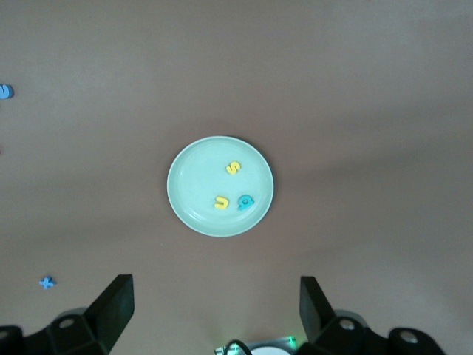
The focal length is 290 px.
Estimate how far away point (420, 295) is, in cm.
64.6
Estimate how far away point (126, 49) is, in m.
0.474
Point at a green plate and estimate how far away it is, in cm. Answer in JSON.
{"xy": [200, 177], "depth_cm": 54.7}
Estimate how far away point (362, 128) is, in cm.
52.2
